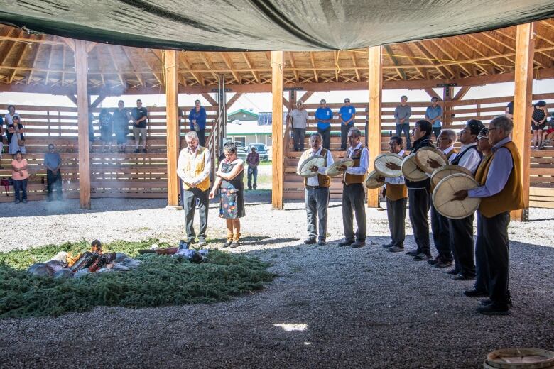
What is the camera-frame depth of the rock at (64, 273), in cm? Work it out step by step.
Edge pixels: (54, 274), (73, 273)
Actual size across the line of sight: about 19.5 cm
Apparent size = sqrt((73 - 54)^2 + (274 - 273)^2) = 19 px
Focal length: about 490 px
Depth = focal length * actual size / apparent size = 490 * 19.5 / 19 = 502.9 cm
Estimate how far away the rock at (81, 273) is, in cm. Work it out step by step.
Edge pixels: (73, 276), (88, 270)
Actual size across the line of sight: about 16.5 cm
Apparent size = sqrt((88 - 73)^2 + (276 - 270)^2) = 16 px
Depth = focal length * actual size / apparent size = 490 * 16.5 / 16 = 505.3 cm
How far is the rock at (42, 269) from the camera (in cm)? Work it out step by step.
Edge pixels: (27, 270), (54, 271)
Actual size across the line of sight: about 27.6 cm
Apparent size = sqrt((54 - 27)^2 + (271 - 270)^2) = 27 px
Depth = focal length * actual size / apparent size = 490 * 27.6 / 27 = 500.9 cm
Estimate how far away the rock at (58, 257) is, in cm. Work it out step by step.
Edge pixels: (50, 258), (66, 261)
Actual size across the line of sight: about 18.6 cm
Apparent size = sqrt((66 - 50)^2 + (261 - 258)^2) = 16 px
Depth = focal length * actual size / apparent size = 490 * 18.6 / 16 = 569.6 cm
